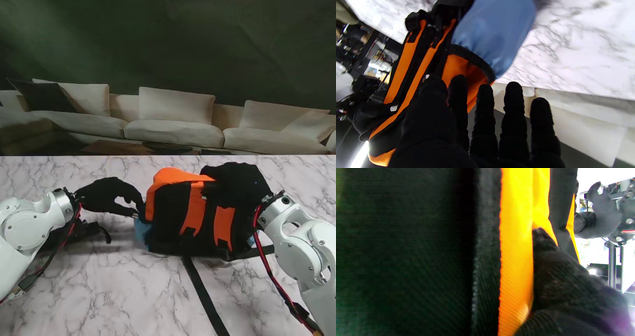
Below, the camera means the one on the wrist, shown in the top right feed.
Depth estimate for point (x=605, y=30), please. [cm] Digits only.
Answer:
17.1
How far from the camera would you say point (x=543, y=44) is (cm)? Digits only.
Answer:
25.3
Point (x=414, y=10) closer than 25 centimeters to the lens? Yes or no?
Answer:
No.
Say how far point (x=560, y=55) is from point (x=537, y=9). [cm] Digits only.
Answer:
11.6
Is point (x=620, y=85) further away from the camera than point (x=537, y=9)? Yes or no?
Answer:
Yes.
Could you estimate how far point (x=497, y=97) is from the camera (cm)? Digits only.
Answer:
88.8
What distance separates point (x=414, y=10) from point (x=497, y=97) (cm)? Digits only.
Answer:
66.9
